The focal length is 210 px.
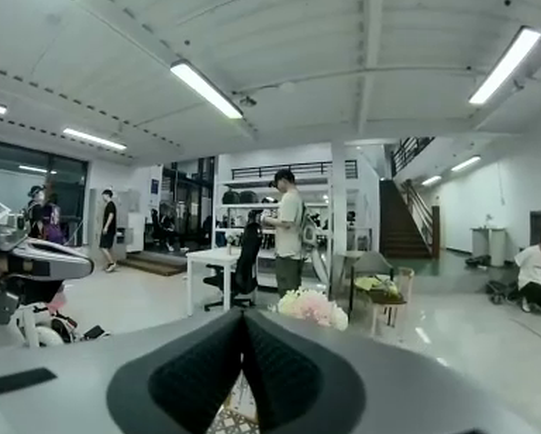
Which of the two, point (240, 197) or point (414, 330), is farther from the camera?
point (240, 197)

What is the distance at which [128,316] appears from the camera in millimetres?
2002

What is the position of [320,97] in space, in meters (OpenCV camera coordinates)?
(0.739, -1.667, 2.763)

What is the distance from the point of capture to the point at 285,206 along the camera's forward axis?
207.8cm

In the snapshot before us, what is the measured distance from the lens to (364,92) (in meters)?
2.256

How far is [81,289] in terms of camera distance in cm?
244.0

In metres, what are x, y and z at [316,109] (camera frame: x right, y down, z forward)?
(0.735, -1.648, 3.065)

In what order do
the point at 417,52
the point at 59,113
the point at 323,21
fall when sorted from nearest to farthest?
1. the point at 323,21
2. the point at 417,52
3. the point at 59,113

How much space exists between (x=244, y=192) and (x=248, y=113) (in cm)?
131.9

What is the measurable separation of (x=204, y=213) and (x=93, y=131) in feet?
10.266

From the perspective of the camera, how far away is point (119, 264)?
4.319m

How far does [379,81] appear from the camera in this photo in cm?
225.0

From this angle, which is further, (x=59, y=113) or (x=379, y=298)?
(x=59, y=113)

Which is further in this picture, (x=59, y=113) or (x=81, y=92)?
(x=59, y=113)

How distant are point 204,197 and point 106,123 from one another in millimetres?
2843

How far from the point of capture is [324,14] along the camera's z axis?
1.387 m

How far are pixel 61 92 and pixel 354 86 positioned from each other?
400.1cm

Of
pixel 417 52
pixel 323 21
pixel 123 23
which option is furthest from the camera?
pixel 417 52

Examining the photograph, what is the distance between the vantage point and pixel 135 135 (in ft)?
11.832

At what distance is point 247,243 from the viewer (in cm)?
233.1

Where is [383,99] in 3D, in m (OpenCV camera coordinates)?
(1.641, -1.630, 2.643)

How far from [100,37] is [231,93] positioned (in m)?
1.712

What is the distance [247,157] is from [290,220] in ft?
12.619
